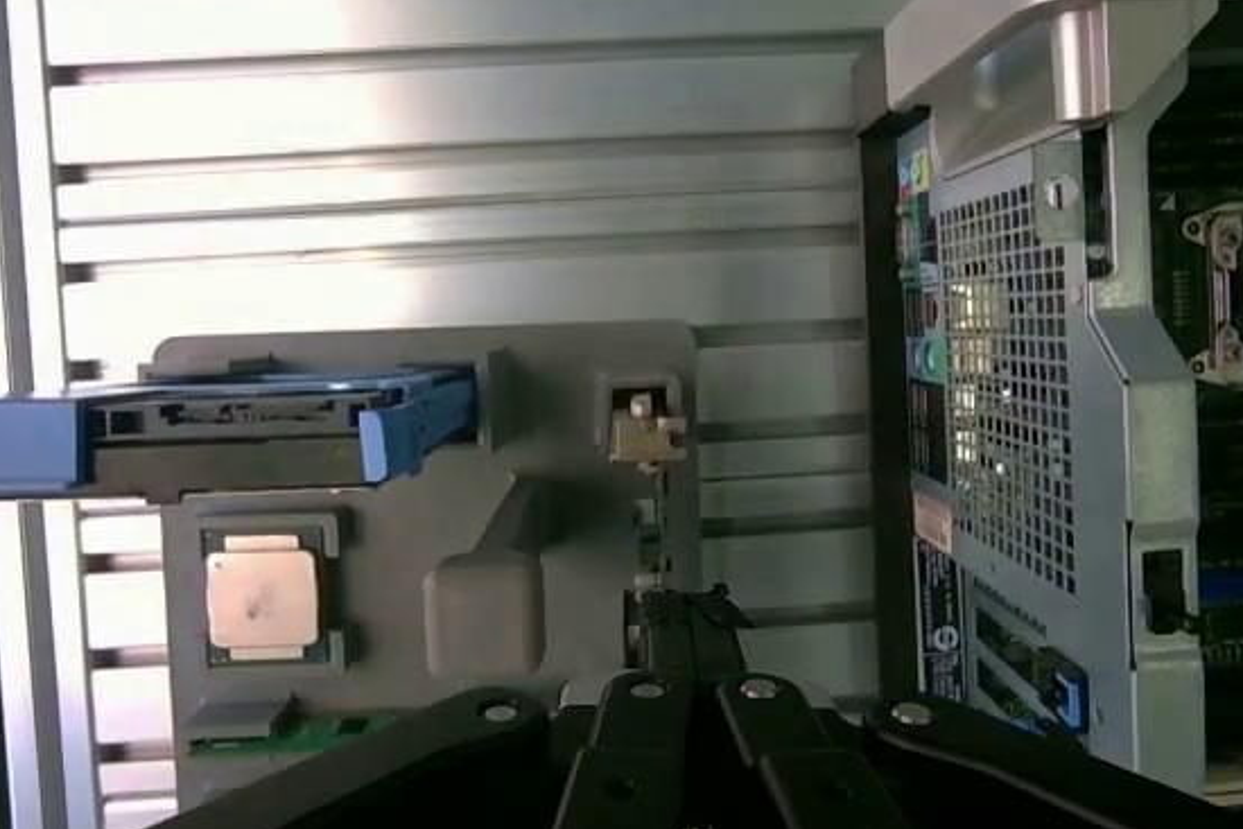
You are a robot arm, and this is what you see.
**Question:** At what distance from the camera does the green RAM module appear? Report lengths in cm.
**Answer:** 34.4cm

